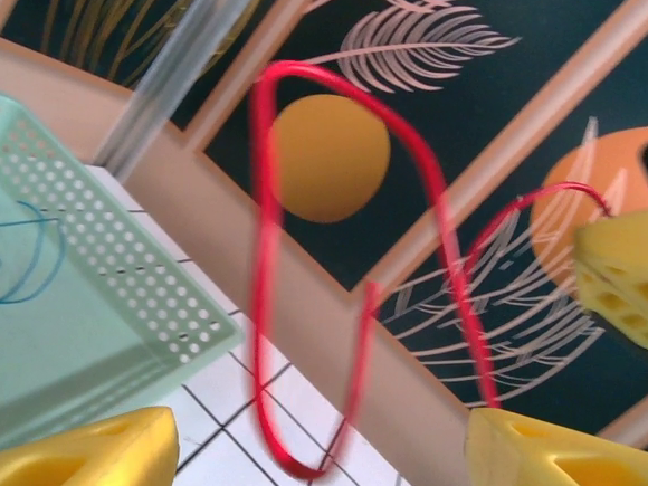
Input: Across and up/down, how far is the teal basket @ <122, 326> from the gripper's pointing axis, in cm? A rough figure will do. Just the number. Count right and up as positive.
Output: -18, -16
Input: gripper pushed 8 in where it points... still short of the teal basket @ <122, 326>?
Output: yes
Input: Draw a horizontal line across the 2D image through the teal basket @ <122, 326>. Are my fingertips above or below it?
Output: below
